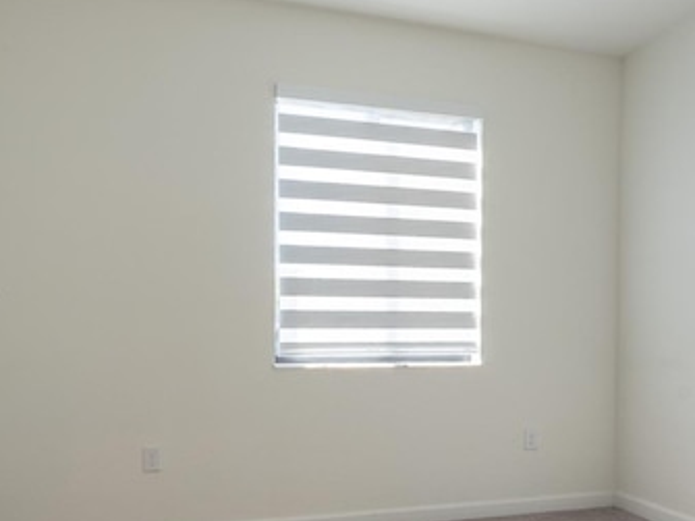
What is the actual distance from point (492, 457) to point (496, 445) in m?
0.08

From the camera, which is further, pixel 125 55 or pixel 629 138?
pixel 629 138

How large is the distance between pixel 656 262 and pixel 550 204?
70cm

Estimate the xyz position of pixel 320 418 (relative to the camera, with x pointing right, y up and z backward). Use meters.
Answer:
(-0.14, -0.84, -3.48)

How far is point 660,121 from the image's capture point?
3.73 meters

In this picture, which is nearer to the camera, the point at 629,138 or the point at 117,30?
the point at 117,30

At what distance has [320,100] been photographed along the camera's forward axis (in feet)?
11.8

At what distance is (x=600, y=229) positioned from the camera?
4009 mm

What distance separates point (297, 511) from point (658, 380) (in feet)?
7.05

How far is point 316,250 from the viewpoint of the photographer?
3.56 metres

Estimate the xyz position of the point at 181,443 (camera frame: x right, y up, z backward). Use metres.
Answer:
(-0.81, -0.91, -3.30)

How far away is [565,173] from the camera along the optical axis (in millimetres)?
3963

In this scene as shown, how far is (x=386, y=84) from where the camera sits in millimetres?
3687

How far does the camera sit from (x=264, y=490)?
338cm

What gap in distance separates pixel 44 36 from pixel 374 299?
2.05m

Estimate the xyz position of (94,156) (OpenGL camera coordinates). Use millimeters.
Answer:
(-1205, 490, -3302)

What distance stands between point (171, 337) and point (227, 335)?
0.89ft

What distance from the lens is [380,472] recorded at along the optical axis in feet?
11.6

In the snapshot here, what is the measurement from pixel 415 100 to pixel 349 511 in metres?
2.28

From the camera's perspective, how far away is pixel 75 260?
10.7ft

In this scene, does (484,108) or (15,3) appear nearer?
(15,3)
